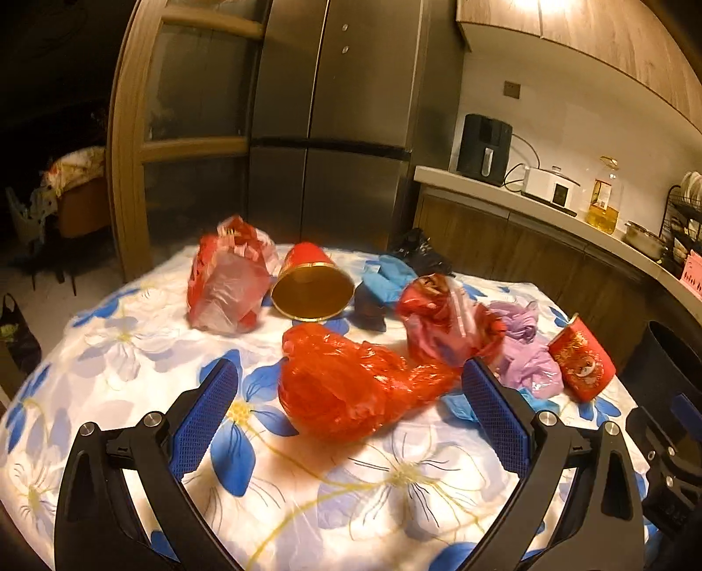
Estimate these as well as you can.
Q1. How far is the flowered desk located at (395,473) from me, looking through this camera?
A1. 5.5 in

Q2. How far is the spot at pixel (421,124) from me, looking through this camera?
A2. 29.4 in

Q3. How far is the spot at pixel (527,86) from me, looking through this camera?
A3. 33.2 in

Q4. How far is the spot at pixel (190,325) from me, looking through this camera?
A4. 8.7 in

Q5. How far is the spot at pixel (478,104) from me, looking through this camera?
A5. 40.4 in

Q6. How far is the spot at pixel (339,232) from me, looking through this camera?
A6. 36.5 in

